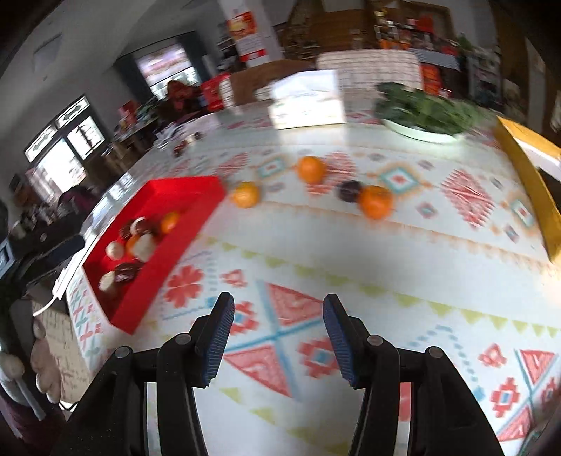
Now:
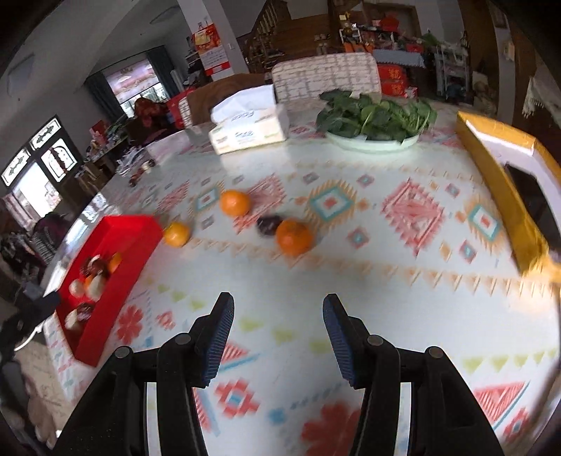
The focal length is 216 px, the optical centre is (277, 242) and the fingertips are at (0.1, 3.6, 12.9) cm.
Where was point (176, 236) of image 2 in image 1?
[247, 196]
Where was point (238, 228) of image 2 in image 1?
[315, 194]
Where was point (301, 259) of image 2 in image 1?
[382, 224]
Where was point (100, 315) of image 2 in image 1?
[148, 275]
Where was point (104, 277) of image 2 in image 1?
[154, 237]
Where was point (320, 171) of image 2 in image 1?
[383, 153]
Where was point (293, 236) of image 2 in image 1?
[379, 201]
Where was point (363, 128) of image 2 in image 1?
[418, 120]
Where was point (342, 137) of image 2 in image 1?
[401, 125]
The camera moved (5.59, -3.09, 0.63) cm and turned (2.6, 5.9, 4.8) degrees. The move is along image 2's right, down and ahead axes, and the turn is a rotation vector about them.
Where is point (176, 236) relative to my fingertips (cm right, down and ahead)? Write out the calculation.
In image 1: (247, 196)
Lens distortion: too large to triangulate
Depth by eye ≈ 23.6 cm
Right of the camera ≈ -11.9 cm
Down from the camera ≈ -0.7 cm
Offset = (right, down, depth) - fingertips = (-11.9, -0.7, 23.6) - (0.1, 3.6, 12.9) = (-12.0, -4.3, 10.7) cm
Between the fingers? no
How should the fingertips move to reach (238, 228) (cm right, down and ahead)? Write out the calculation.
In image 1: (315, 194)
Lens distortion: small
Without the rotation = (315, 194) rotated by (-2.6, -5.9, -4.8) degrees = (289, 203)
Shift in x = 289 - 238 = 51 px
Pixels from centre = 289 - 277 = 12 px
Depth = (focal length · move right - pixels from centre · move ahead) / shift = (216 · 5.59 - 12 · 0.63) / 51 = (1207.44 - 7.56) / 51 = 1199.88 / 51 = 23.5 cm
Right of the camera = (x - centre x) · depth / focal length = (238 - 277) · 23.5 / 216 = -4.2 cm
Down from the camera = (y - centre y) · depth / focal length = (228 - 242) · 23.5 / 216 = -1.5 cm
Offset = (right, down, depth) - fingertips = (-4.2, -1.5, 23.5) - (0.1, 3.6, 12.9) = (-4.3, -5.1, 10.6) cm
Between the fingers? no
